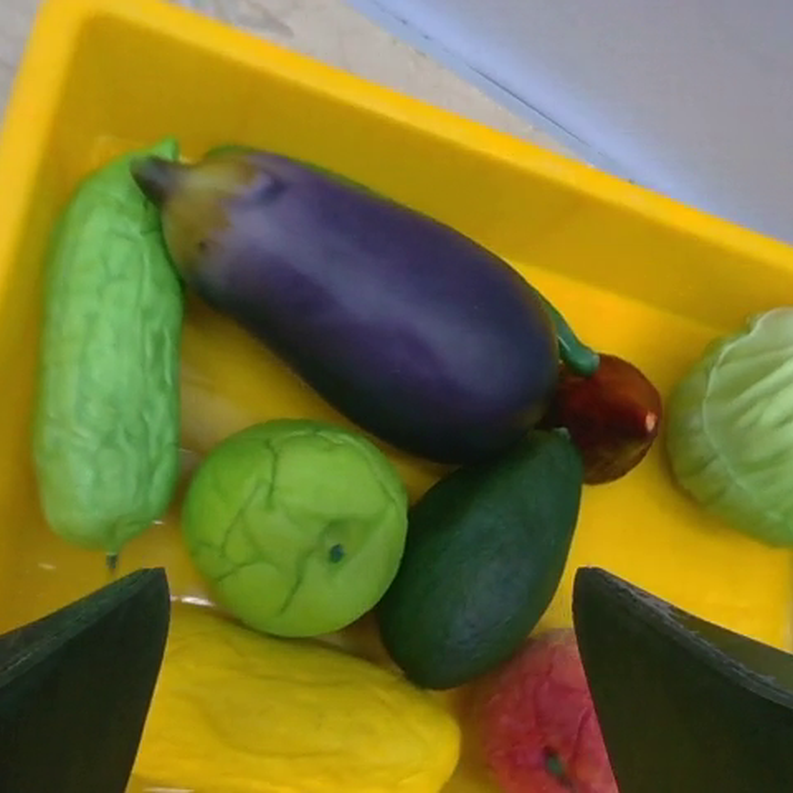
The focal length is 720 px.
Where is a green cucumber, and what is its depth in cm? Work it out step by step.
Position in the image: (104, 397)
Edge pixels: (104, 550), (110, 162)
Span in pixels = √((110 − 104)² + (550 − 162)²) = 388 px
Real span ≈ 11.6 cm
Depth = focal length × real span ÷ span in pixels = 720 × 11.6 ÷ 388 = 21.5 cm
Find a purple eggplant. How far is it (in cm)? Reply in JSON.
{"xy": [379, 322], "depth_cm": 21.1}
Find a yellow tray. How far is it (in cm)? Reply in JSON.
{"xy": [80, 99], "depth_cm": 21.4}
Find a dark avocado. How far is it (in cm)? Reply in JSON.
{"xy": [484, 554], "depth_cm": 22.6}
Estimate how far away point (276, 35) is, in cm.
29.5
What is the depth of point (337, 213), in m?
0.209
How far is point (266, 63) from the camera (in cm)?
22.6
